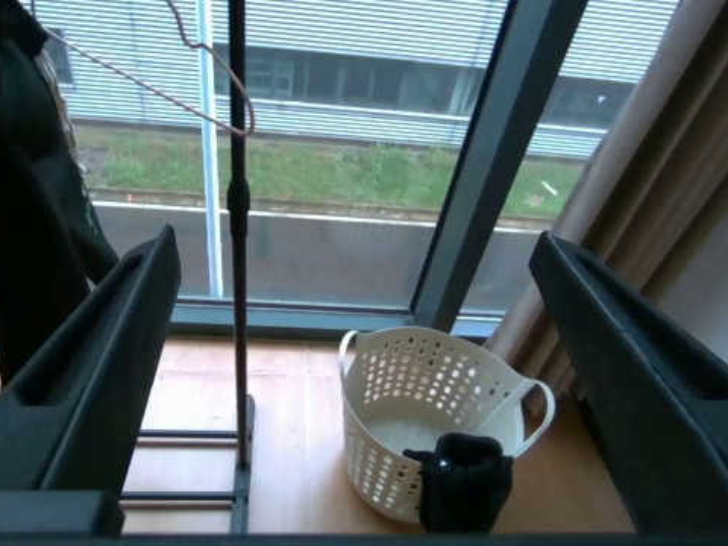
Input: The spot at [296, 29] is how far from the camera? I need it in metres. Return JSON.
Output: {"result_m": 1.15}
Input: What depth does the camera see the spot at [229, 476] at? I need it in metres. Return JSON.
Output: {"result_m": 1.20}
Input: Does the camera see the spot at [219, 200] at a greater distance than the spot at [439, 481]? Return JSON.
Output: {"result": true}
